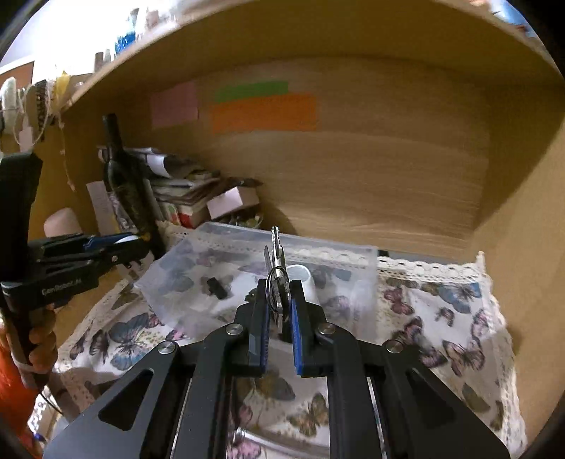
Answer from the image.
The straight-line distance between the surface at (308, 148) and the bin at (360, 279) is 22.8cm.
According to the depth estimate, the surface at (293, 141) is 34.8cm from the camera.
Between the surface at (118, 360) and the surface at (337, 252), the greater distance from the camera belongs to the surface at (337, 252).
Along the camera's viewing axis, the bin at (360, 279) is 30.7cm out.
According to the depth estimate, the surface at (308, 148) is 34.5cm from the camera.
